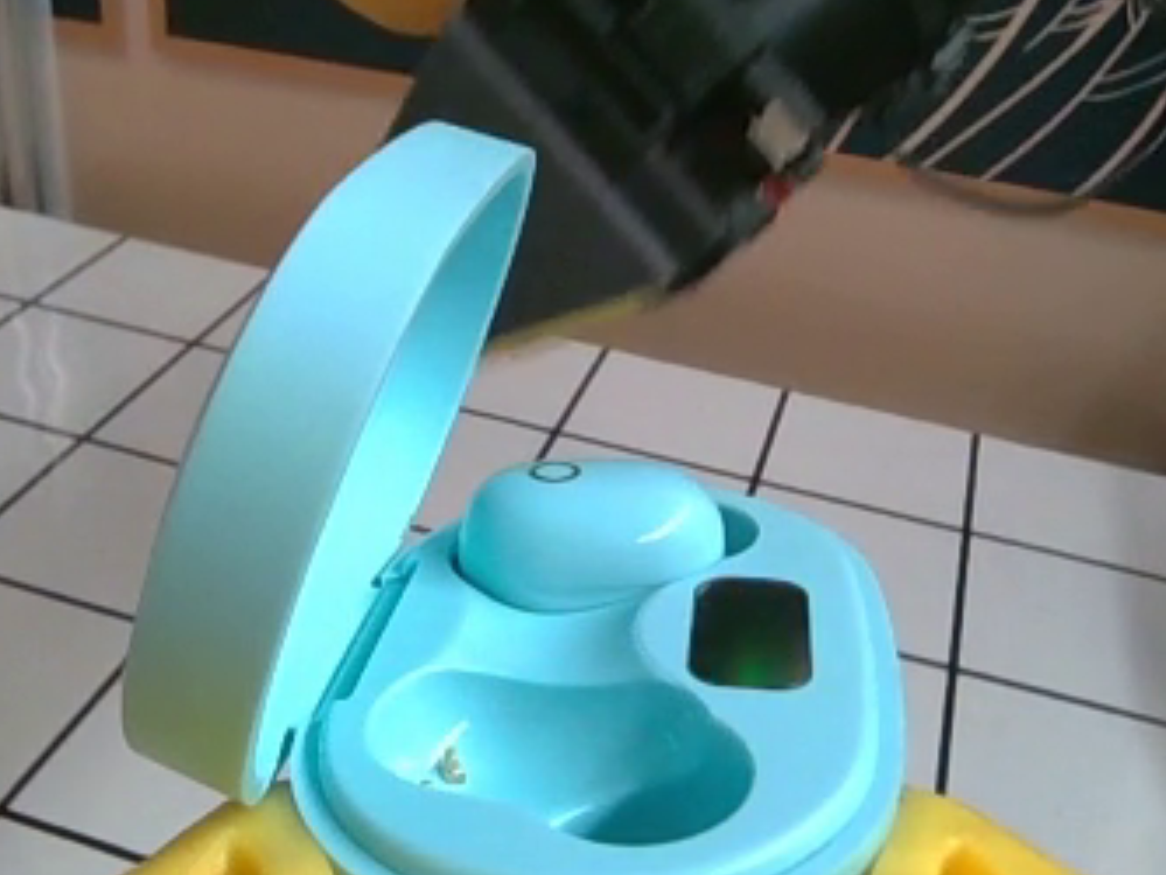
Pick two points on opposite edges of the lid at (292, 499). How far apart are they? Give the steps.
True size: about 4.8 cm
Edge pixels: (175, 764), (457, 130)
Apparent size = sqrt((457 - 175)^2 + (764 - 130)^2) = 694 px
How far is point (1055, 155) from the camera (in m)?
0.710
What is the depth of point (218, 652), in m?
0.084
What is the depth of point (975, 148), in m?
0.720
